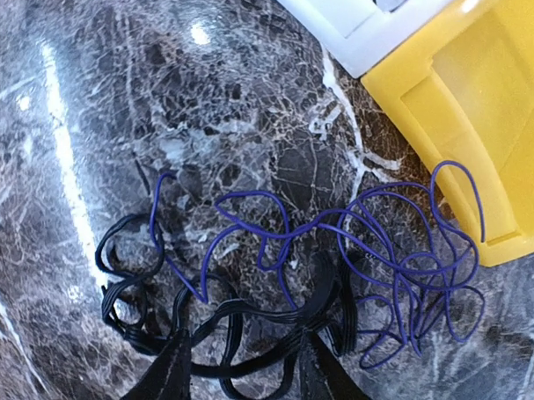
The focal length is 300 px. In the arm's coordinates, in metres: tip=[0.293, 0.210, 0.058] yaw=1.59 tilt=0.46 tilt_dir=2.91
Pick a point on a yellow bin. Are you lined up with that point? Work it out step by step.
Yellow bin: pixel (464, 93)
Going straight down, the gripper lands at: (234, 298)
Gap right in the picture ≈ 0.141 m
Gap up in the picture ≈ 0.109 m
Picture right, in the arm's axes = (cos(yaw), sin(yaw)) = (cos(1.59), sin(1.59)) = (-0.019, 1.000)
Picture up, in the arm's axes = (-sin(yaw), cos(yaw)) = (-1.000, -0.019)
Move = gap right × picture right + gap up × picture up = 0.141 × (-0.019, 1.000) + 0.109 × (-1.000, -0.019) = (-0.112, 0.139) m
Goal = tip + move = (0.293, 0.210) + (-0.112, 0.139) = (0.181, 0.349) m
Distance to move = √((-0.112)² + 0.139²) = 0.179 m
Lined up (within 0.02 m)? 0.179 ≥ 0.02, so no
